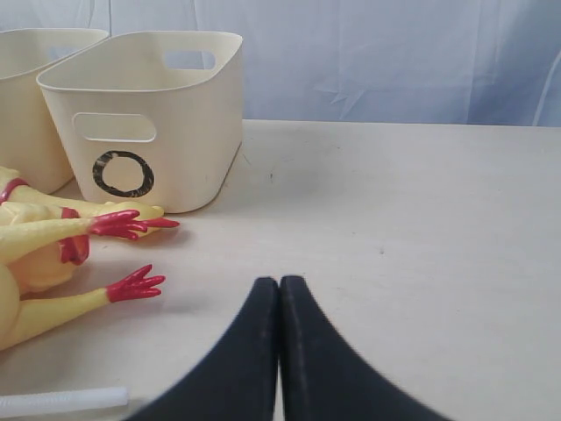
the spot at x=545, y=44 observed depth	68.0 centimetres.
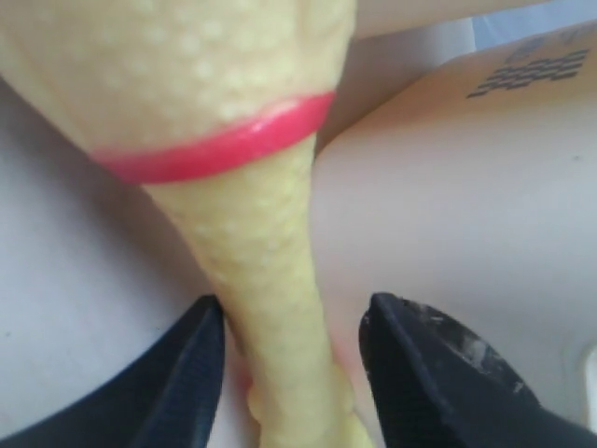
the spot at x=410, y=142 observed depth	14.8 centimetres.
